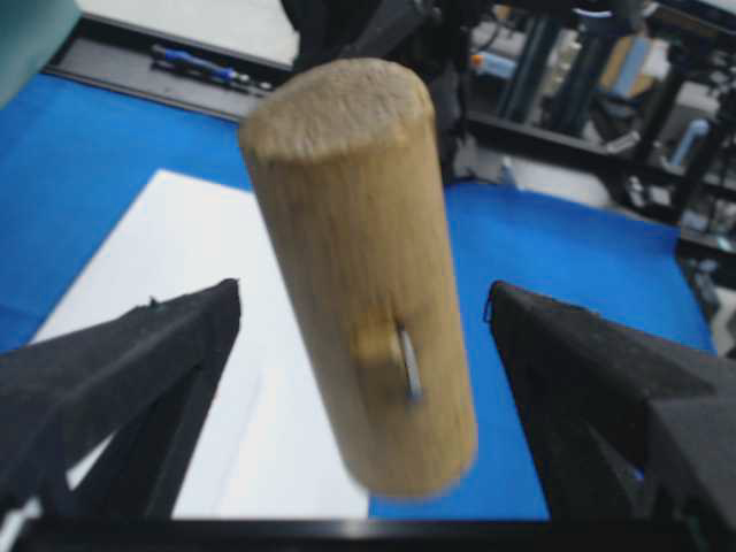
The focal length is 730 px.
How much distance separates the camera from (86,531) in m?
0.095

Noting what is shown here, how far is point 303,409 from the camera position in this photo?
0.456 meters

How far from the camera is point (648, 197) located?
33.03 inches

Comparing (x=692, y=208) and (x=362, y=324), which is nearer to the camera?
(x=362, y=324)

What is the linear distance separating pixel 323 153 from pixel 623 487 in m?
0.080

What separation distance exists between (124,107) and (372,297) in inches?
25.03

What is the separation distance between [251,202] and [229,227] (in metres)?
0.046

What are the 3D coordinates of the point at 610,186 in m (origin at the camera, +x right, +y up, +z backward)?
(0.295, 0.100, -0.847)

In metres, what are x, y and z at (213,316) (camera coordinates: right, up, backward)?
(-0.028, -0.009, -0.145)

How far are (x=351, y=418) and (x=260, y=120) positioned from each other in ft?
0.248

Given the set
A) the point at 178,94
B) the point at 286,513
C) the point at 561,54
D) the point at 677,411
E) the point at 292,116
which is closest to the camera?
the point at 677,411

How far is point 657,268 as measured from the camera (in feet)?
2.322

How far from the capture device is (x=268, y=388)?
0.464m

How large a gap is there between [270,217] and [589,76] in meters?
1.858

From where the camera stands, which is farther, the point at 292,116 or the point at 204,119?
the point at 204,119

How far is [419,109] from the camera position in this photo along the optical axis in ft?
0.473

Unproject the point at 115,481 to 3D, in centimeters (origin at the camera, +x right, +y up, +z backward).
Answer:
(-4.2, -3.6, -12.7)

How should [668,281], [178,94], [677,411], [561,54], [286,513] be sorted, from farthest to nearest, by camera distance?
[561,54], [178,94], [668,281], [286,513], [677,411]

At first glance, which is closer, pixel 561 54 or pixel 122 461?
pixel 122 461

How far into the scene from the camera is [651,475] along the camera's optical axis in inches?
3.56

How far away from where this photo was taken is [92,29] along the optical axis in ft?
2.861

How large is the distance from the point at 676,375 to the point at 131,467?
91 millimetres

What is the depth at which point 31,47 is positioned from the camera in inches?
28.50
